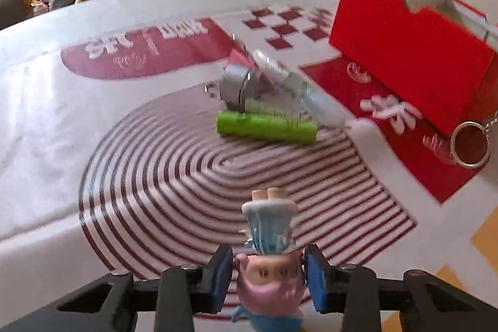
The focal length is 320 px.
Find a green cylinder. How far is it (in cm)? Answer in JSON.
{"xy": [267, 127], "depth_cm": 24.5}
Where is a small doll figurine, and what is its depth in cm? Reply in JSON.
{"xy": [270, 284], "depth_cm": 12.6}
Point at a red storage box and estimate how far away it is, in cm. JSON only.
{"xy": [432, 48], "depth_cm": 26.7}
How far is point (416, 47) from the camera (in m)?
0.284
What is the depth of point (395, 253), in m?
0.205
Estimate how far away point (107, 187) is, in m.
0.203
